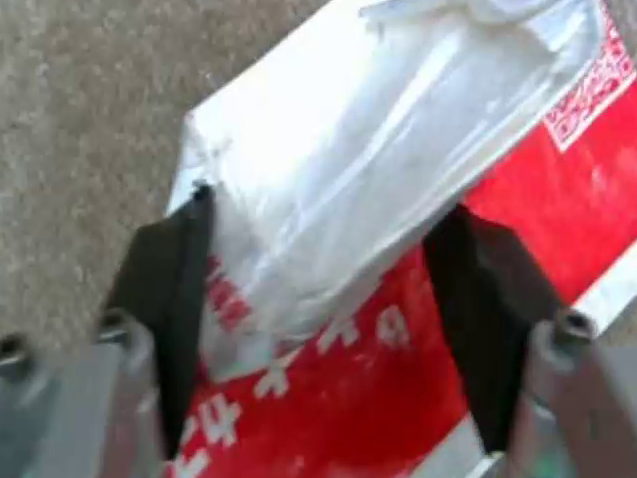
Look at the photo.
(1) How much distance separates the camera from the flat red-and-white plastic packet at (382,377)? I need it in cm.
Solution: Approx. 12.4 cm
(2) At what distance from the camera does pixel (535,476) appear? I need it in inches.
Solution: Approx. 3.5 in
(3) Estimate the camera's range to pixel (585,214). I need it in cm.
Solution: Approx. 13.4 cm
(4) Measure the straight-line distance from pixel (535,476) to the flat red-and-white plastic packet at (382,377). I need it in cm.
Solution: Approx. 4.1 cm
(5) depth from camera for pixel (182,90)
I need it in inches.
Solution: Approx. 5.2 in
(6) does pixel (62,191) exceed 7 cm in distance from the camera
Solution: Yep
